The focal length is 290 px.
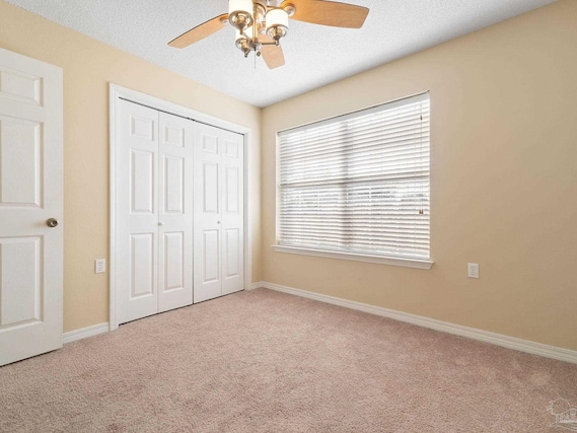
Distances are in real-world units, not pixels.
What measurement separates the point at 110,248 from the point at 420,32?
320 cm

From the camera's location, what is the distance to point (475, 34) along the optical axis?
7.83ft

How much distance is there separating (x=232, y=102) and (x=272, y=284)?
242cm

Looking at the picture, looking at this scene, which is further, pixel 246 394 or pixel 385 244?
pixel 385 244

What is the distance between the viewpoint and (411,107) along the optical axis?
9.03 feet

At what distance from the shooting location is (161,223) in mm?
2903

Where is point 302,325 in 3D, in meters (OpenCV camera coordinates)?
(0.13, 1.00, 2.66)

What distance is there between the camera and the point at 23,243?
1.95 metres

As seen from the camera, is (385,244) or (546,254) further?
(385,244)

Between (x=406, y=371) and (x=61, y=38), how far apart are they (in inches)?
139

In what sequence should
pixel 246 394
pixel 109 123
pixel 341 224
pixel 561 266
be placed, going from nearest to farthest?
pixel 246 394, pixel 561 266, pixel 109 123, pixel 341 224

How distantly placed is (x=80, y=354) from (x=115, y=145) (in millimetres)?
1700

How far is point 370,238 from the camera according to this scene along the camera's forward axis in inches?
119

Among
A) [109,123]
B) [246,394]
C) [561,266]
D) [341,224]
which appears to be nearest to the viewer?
[246,394]

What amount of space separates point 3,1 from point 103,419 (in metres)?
2.79

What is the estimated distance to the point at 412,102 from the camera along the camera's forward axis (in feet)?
8.97

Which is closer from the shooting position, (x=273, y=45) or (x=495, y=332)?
(x=273, y=45)

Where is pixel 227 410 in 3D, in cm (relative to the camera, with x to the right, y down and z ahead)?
(-32, 101, 149)

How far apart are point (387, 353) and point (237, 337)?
3.85ft

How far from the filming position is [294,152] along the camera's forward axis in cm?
370

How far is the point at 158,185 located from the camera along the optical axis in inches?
113

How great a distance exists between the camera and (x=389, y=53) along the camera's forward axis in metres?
2.67

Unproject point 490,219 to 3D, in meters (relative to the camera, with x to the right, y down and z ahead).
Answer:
(1.59, 0.02, 2.33)
